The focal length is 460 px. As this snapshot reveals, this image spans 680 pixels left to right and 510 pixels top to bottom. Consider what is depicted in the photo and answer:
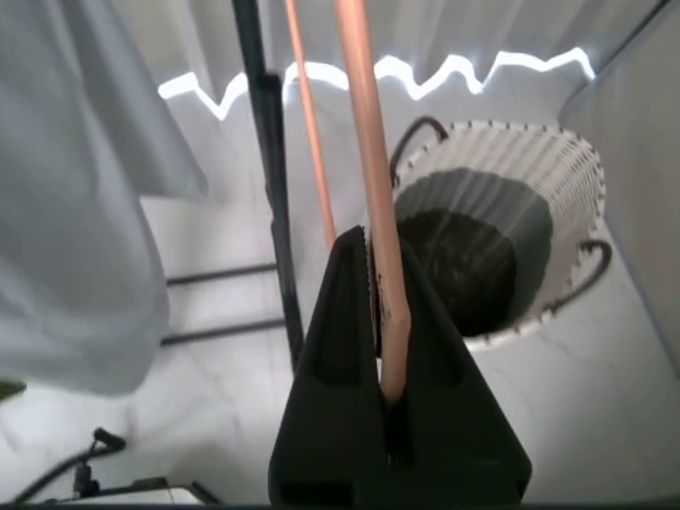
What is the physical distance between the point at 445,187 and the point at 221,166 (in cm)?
61.9

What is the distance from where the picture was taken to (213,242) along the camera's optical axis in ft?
3.783

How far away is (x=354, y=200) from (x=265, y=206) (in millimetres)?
236

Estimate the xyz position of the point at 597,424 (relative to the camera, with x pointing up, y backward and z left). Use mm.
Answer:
(-392, -1055, -595)

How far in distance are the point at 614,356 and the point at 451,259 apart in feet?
1.500

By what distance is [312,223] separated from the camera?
1.188m

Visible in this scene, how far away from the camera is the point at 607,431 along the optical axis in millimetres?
1052

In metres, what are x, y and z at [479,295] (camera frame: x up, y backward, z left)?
(-0.096, -1.105, -0.337)

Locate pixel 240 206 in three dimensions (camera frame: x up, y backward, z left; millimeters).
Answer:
(130, -1195, 261)

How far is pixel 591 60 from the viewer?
4.606ft

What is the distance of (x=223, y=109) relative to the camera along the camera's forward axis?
4.266 feet

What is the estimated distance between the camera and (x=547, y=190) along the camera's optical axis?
899mm

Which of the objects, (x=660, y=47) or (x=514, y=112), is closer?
(x=660, y=47)

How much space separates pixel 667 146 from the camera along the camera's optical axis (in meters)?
1.070

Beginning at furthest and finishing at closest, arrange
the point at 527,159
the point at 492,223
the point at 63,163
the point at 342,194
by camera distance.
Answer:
the point at 342,194 > the point at 492,223 > the point at 527,159 > the point at 63,163

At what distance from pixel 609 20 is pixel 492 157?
0.785m

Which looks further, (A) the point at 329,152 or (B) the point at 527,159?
(A) the point at 329,152

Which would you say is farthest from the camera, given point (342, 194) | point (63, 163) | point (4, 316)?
point (342, 194)

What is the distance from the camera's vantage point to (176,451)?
975mm

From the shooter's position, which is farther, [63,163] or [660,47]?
[660,47]

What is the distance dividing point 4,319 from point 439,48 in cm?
123.6

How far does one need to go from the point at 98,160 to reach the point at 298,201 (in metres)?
0.693

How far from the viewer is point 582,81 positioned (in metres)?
1.432
